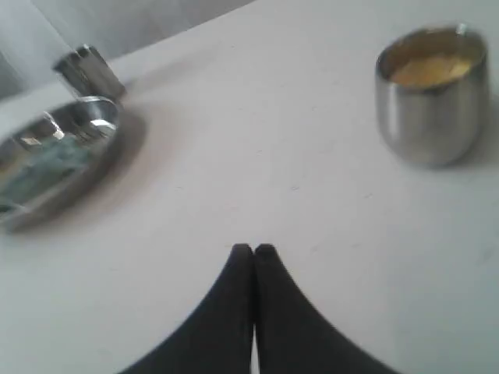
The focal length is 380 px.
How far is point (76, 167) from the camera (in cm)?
45.9
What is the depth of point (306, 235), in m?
0.297
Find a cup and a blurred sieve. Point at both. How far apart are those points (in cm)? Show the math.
Cup: at (431, 101), depth ≈ 24.1 cm
Blurred sieve: at (55, 155), depth ≈ 48.5 cm
Difference in the image plane ≈ 35.6 cm
Depth difference = 48.5 − 24.1 = 24.4 cm
Straight-line distance = √(difference in the image plane² + depth difference²) = √(35.6² + 24.4²) = 43.2 cm
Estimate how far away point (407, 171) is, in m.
0.301
